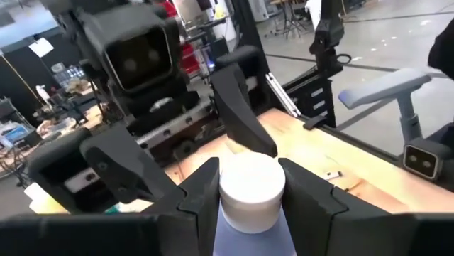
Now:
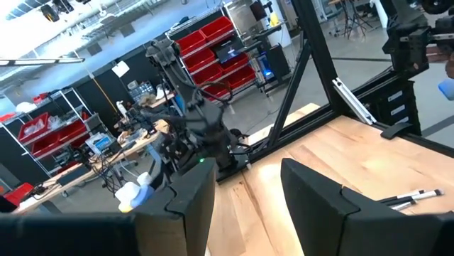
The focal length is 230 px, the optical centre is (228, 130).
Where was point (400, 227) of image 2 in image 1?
on the gripper
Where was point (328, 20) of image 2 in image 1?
[270, 19]
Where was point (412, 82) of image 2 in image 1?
[330, 81]
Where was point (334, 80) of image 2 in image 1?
[267, 74]
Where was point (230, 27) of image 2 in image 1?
[173, 13]
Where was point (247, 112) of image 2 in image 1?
hidden
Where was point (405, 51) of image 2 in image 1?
[326, 53]
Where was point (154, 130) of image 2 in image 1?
[84, 120]
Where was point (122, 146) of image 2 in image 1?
[43, 137]
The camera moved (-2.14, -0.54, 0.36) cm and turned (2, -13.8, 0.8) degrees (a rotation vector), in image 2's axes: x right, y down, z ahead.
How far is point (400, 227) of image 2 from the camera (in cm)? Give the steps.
In image 1: it moves with the camera, so can't triangulate
Estimated depth ~ 4.2 cm
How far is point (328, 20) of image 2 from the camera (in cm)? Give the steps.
In image 1: (270, 19)
Lens distortion: small
Without the rotation = (270, 19) rotated by (-2, 13.8, -0.8) degrees = (328, 20)
Parallax in x = 328 - 328 = 0 px, too small to triangulate
Estimated depth ~ 529.0 cm
